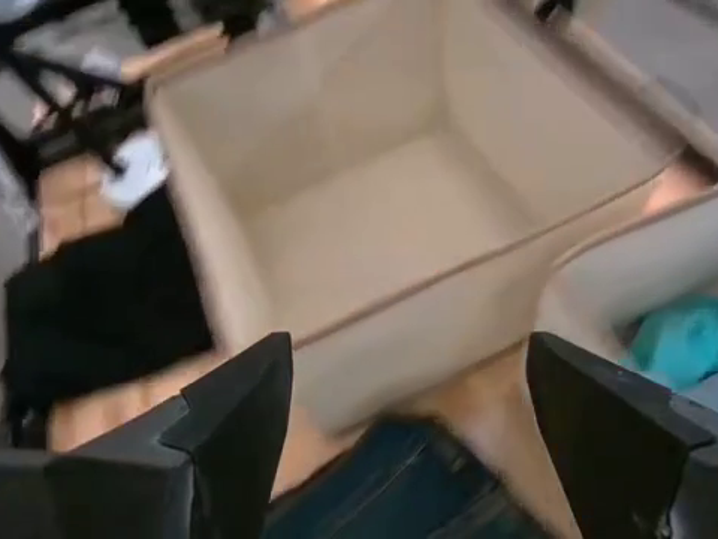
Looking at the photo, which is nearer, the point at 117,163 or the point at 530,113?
the point at 530,113

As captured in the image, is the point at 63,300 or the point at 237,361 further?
the point at 63,300

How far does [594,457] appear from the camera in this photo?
78 millimetres

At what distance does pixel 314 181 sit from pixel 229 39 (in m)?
0.259

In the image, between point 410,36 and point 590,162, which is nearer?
point 590,162

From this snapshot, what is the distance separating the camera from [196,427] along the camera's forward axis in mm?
64

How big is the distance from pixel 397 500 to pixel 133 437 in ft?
1.104

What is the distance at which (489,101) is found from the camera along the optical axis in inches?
18.94

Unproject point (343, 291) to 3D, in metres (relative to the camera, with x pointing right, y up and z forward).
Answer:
(-0.016, -0.023, 0.504)

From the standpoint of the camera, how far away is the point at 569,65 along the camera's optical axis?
1.164 ft

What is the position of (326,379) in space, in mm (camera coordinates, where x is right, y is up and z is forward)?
(-21, -73, 319)

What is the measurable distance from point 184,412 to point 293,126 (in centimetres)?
48.8

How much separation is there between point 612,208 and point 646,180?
24mm

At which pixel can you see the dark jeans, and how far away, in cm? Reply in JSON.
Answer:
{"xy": [385, 487], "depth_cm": 36.4}

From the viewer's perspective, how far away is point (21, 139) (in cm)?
73.7

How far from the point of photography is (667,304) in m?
0.391

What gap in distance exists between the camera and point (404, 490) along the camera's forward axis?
0.360 m

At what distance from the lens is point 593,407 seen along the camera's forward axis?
0.078 meters
